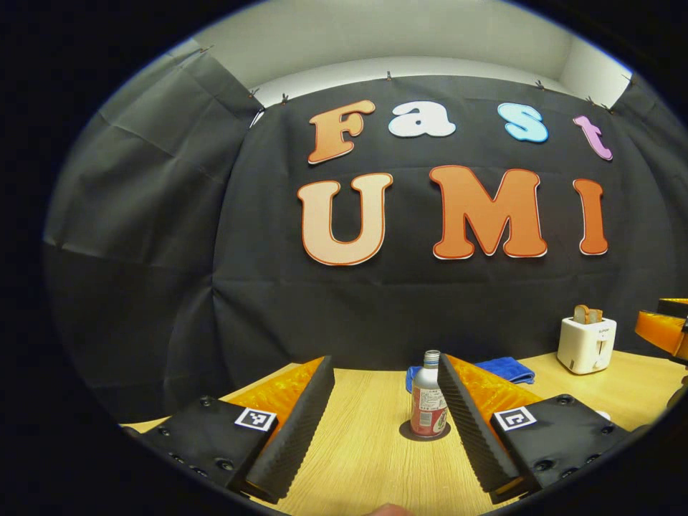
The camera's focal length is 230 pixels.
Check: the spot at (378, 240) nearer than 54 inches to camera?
Yep.
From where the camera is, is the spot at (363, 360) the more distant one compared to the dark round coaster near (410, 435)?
Yep.
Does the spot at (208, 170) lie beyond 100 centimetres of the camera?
Nope.
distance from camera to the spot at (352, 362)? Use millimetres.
The spot at (352, 362) sits about 647 millimetres away.
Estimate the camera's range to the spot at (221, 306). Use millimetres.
707 millimetres or so.
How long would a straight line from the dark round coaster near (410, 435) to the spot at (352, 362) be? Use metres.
About 0.387 metres.
